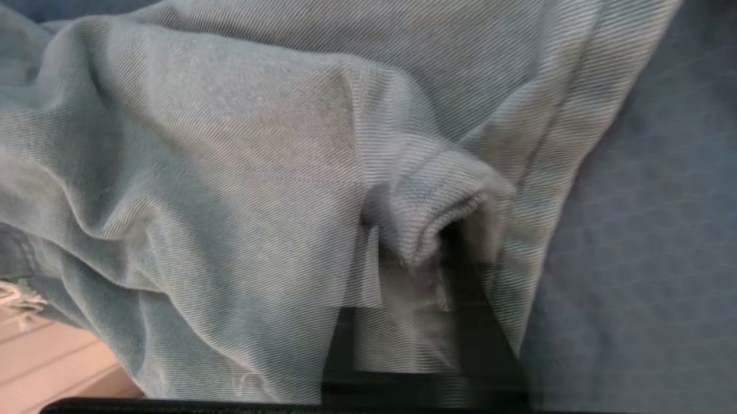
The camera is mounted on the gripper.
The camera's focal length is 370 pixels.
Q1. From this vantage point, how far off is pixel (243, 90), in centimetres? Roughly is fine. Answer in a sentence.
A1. In this image, the depth of pixel (243, 90) is roughly 15 centimetres.

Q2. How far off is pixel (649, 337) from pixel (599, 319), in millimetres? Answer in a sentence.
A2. The vector from pixel (599, 319) to pixel (649, 337) has a length of 17 millimetres.

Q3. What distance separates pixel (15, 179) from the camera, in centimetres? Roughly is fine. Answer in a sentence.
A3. The distance between the lens and pixel (15, 179) is 22 centimetres.

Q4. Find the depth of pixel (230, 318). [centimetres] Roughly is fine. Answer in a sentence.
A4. From the viewpoint of this photo, pixel (230, 318) is 18 centimetres away.

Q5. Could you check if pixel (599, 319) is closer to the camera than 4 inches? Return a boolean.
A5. false

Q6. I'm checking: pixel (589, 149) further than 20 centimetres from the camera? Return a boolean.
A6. false

